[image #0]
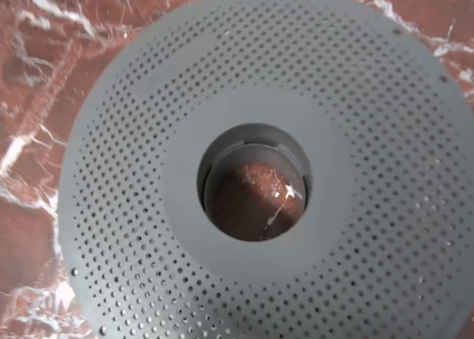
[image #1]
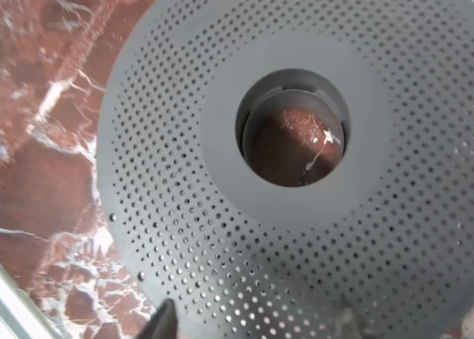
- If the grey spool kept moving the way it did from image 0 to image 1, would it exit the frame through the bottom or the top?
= the top
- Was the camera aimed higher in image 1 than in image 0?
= no
